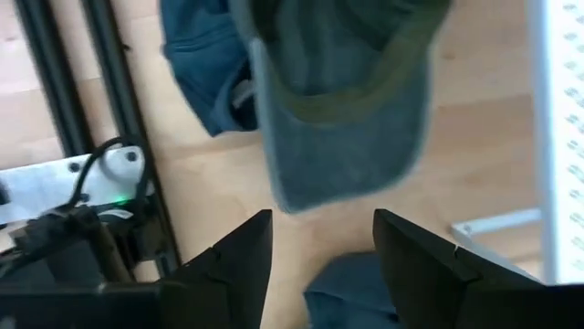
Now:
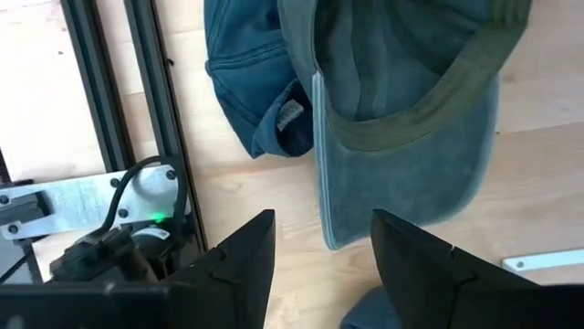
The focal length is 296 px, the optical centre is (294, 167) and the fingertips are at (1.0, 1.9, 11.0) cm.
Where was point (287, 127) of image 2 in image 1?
[244, 104]
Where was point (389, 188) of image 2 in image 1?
[340, 157]
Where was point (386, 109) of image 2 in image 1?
[333, 83]
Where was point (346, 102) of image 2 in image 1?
[294, 78]
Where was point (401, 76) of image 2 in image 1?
[345, 52]
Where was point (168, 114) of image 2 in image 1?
[126, 98]
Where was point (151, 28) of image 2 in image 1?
[106, 14]
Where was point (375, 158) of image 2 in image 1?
[325, 129]
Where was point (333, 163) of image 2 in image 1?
[285, 135]
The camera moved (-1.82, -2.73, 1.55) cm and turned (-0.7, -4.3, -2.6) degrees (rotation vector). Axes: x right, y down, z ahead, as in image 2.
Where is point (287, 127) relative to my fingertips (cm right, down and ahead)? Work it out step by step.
Same point in image 1: (244, 104)
Lens distortion: small
Corrected for the turn = (244, 104) rotated by (0.7, 4.3, 2.6) degrees = (269, 99)
Parallax in y = 99 - 127 = -28 px
Pixels from centre = 99 - 167 = -68 px
Depth = (focal length × move down - pixels from centre × move ahead) / parallax = (296 × (-2.73) - (-68) × 1.55) / (-28) = (-808.08 - (-105.4)) / (-28) = -702.68 / (-28) = 25.1 cm
Right of the camera = (x - centre x) × depth / focal length = (287 - 294) × 25.1 / 296 = -0.6 cm
Down from the camera = (y - centre y) × depth / focal length = (127 - 167) × 25.1 / 296 = -3.4 cm
From the fingertips = (right, down, depth) - fingertips = (-0.6, -3.4, 25.1) - (1.0, 1.9, 11.0) = (-1.6, -5.3, 14.1) cm
Between the fingers? no
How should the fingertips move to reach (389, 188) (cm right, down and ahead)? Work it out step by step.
Same point in image 1: (340, 157)
Lens distortion: small
Corrected for the turn = (340, 157) rotated by (0.7, 4.3, 2.6) degrees = (364, 156)
Parallax in y = 156 - 188 = -32 px
Pixels from centre = 156 - 167 = -11 px
Depth = (focal length × move down - pixels from centre × move ahead) / parallax = (296 × (-2.73) - (-11) × 1.55) / (-32) = (-808.08 - (-17.05)) / (-32) = -791.03 / (-32) = 24.7 cm
Right of the camera = (x - centre x) × depth / focal length = (389 - 294) × 24.7 / 296 = 7.9 cm
Down from the camera = (y - centre y) × depth / focal length = (188 - 167) × 24.7 / 296 = 1.8 cm
From the fingertips = (right, down, depth) - fingertips = (7.9, 1.8, 24.7) - (1.0, 1.9, 11.0) = (6.9, -0.1, 13.7) cm
Between the fingers? no
